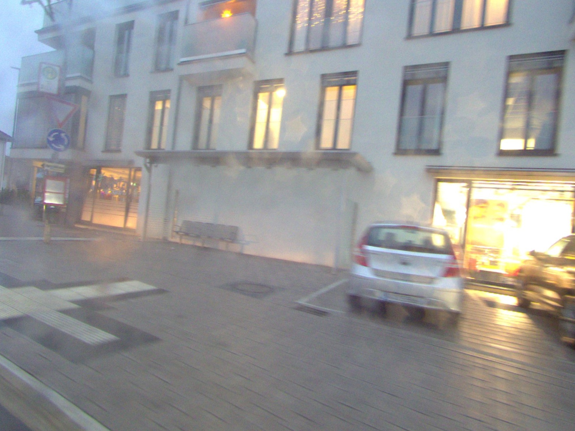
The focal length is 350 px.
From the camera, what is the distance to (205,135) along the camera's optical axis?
1352 cm

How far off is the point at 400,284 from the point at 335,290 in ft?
7.00

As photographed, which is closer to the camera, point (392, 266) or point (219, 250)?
point (392, 266)

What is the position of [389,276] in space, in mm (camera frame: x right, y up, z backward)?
(1511, -877, -5313)

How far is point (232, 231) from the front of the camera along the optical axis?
12388mm

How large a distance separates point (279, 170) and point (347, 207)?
2636mm

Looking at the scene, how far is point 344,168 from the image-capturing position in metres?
9.18

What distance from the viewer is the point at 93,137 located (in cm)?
1584

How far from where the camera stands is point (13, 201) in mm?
16606

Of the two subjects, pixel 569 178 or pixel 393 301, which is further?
pixel 569 178

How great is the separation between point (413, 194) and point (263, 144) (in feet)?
17.1

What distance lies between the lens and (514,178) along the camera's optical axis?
9.02 metres

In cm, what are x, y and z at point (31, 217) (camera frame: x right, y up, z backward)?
(-1295, -9, -1745)

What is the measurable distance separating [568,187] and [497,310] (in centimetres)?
411

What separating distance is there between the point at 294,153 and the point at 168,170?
6613mm

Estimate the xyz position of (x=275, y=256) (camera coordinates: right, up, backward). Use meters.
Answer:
(-0.41, -1.31, -11.61)

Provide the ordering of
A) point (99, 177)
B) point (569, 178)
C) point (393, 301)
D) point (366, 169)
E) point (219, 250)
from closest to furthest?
point (393, 301)
point (569, 178)
point (366, 169)
point (219, 250)
point (99, 177)

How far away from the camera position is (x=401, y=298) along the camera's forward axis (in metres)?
5.14

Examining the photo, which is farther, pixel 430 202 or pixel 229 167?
pixel 229 167

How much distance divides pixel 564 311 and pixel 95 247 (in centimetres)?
1001

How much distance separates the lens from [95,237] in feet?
37.2

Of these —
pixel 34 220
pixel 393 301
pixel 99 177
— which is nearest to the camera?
pixel 393 301

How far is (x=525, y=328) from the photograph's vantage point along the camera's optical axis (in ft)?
18.7
